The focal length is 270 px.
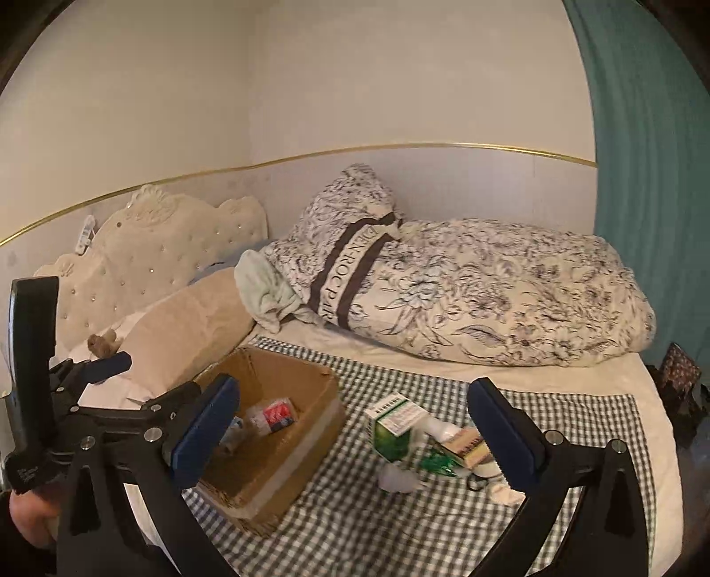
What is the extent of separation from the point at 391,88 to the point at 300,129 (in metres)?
0.612

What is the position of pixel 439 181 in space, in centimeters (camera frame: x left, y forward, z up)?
(-40.6, 118.7, 55.9)

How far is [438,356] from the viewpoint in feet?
2.087

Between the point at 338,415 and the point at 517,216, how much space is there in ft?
3.806

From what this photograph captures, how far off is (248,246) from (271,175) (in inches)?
19.55

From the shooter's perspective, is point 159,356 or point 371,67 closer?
point 159,356

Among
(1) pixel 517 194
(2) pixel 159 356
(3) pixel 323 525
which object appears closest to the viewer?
(3) pixel 323 525

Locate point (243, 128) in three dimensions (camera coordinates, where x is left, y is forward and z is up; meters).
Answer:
(0.784, 1.544, 1.187)

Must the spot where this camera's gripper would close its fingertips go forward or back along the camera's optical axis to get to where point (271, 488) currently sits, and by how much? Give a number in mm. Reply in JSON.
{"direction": "forward", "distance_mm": 146}

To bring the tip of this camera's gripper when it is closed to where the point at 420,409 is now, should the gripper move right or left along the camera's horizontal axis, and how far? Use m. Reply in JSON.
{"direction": "right", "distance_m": 0.108}

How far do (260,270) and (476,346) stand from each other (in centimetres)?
69.9

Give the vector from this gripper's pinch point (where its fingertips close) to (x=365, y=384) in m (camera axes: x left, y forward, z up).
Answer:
(-0.024, 0.478, -0.162)

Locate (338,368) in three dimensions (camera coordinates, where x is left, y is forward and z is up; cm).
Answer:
(4.1, 66.5, -17.5)

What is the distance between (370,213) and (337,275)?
30.9 cm

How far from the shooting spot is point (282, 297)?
2.793 feet

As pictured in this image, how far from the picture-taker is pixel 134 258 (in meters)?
0.999

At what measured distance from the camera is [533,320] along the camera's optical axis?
56.8 cm

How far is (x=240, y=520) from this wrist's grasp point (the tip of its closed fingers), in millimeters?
310

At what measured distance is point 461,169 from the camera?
1.113 meters

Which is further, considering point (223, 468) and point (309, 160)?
point (309, 160)

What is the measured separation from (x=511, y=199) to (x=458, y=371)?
2.965ft

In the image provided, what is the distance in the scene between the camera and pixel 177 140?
1.155 meters

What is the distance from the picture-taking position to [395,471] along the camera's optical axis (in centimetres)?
35.9

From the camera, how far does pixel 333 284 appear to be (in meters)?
0.713

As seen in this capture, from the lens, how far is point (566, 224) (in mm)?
959

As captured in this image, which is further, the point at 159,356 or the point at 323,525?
the point at 159,356

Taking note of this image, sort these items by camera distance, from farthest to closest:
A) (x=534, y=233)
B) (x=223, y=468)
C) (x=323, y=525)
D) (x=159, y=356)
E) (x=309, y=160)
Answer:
1. (x=309, y=160)
2. (x=534, y=233)
3. (x=159, y=356)
4. (x=223, y=468)
5. (x=323, y=525)
